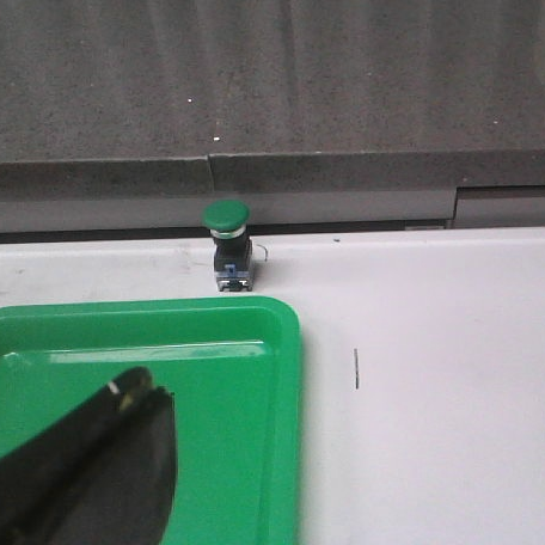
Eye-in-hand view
> How far must the jaws travel forward to reach the level of the green button, in meters?
About 0.360 meters, forward only.
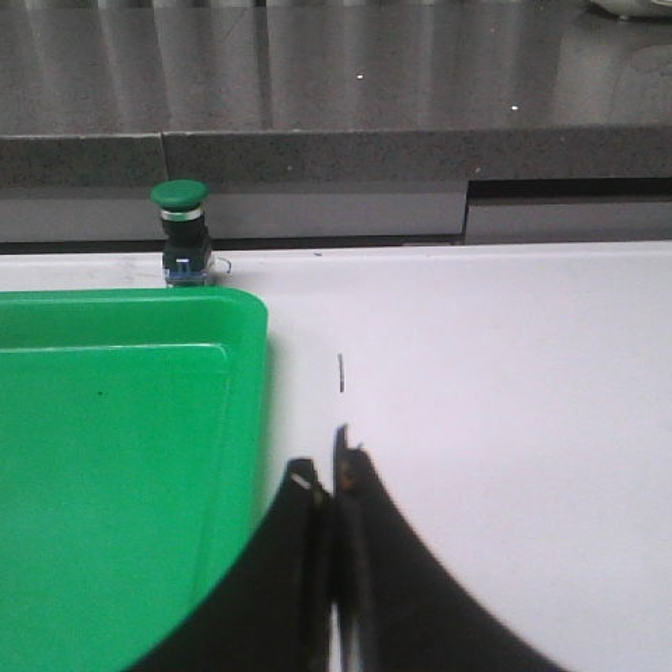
> How far must the jaws travel forward to reach the level of the green button, in meters?
About 0.350 meters, forward only.
